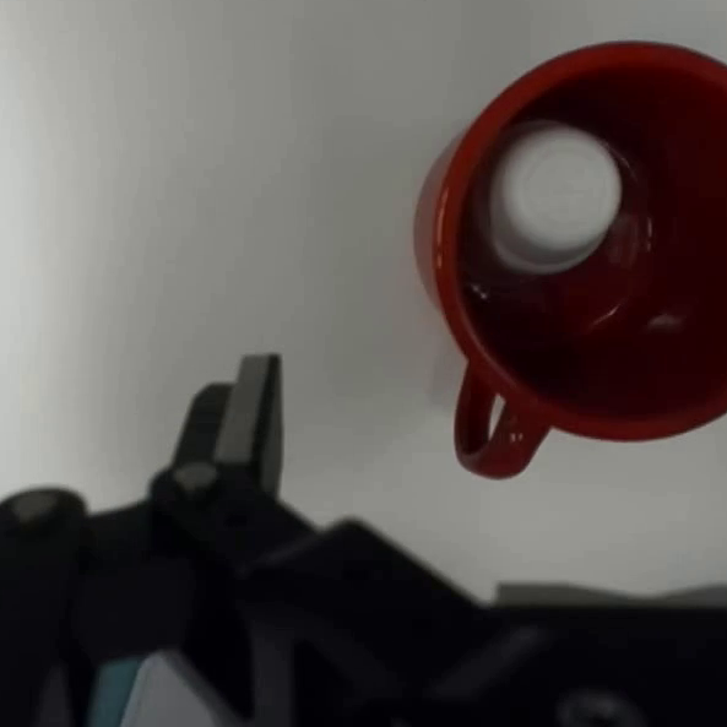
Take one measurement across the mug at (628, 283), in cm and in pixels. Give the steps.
Actual size ≈ 8.9 cm
Edges: (571, 52), (667, 436)
Apparent size = √((667 - 571)² + (436 - 52)²) = 396 px
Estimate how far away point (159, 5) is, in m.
0.27
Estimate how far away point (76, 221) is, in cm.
27.9
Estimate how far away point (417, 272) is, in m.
0.28
